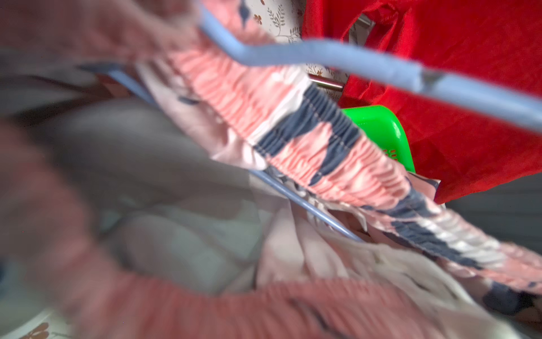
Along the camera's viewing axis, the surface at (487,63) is 0.24 meters out.
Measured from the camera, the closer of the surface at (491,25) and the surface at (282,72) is the surface at (282,72).
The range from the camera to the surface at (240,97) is 0.05 meters.
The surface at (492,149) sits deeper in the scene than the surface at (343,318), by 0.22 meters.
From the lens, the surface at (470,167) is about 0.30 meters away.
